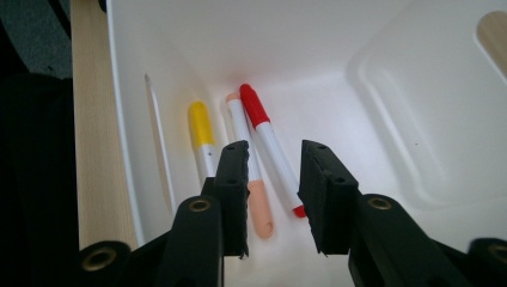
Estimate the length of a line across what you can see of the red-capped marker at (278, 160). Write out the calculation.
Real span: about 13.7 cm
Endpoints: (244, 83), (303, 217)
Apparent span = sqrt((303 - 244)^2 + (217 - 83)^2) = 146 px
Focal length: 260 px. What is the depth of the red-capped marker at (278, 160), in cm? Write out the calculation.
Depth = focal length * real span / apparent span = 260 * 13.7 / 146 = 24.4 cm
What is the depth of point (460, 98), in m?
0.221
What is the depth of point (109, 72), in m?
0.266
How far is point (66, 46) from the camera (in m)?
1.056
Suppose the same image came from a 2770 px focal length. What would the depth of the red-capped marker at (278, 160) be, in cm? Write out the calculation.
Depth = focal length * real span / apparent span = 2770 * 13.7 / 146 = 259.9 cm
